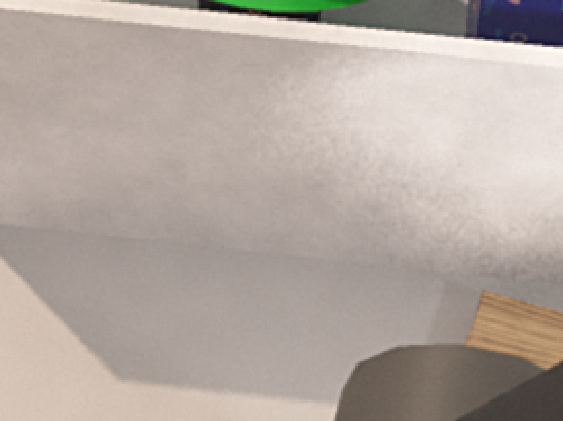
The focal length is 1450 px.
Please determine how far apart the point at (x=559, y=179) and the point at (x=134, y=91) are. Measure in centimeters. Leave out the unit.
21.2
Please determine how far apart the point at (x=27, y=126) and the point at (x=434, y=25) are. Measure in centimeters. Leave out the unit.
28.3
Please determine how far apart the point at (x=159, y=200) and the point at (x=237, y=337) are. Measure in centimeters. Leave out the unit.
8.3
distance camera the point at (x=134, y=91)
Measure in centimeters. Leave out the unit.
69.9
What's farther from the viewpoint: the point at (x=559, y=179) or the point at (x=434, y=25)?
point at (x=434, y=25)
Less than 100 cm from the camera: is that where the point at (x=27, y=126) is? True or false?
True.
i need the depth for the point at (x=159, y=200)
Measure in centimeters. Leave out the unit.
76.7
